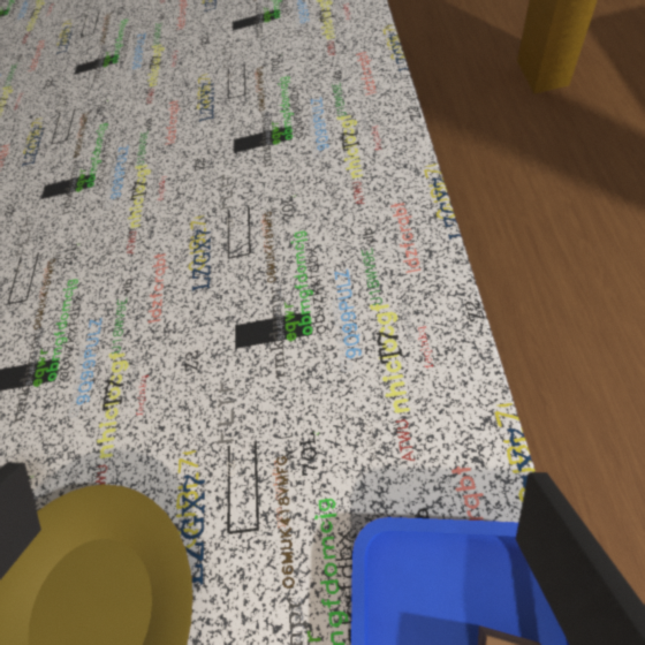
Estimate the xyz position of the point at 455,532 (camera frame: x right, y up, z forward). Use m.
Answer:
(0.073, -0.115, 0.240)

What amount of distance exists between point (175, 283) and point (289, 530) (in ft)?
0.734

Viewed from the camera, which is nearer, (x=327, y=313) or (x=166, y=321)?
(x=327, y=313)

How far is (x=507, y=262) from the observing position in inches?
43.85

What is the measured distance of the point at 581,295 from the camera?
103.7 cm

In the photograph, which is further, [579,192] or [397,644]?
[579,192]

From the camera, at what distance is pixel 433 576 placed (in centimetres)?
24.7

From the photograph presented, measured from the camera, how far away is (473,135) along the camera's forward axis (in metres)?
1.325

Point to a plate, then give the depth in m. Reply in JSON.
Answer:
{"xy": [99, 575], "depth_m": 0.281}

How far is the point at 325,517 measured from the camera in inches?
10.80

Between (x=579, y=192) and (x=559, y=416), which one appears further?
(x=579, y=192)

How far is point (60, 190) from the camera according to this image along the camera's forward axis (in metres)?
0.471

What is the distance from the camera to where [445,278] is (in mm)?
333

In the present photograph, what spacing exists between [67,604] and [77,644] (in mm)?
24

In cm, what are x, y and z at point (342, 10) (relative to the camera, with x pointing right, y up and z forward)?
(2.4, 36.9, 51.8)

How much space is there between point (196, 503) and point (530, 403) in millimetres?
850

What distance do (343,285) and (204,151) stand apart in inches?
9.00

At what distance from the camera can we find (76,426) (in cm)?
33.8
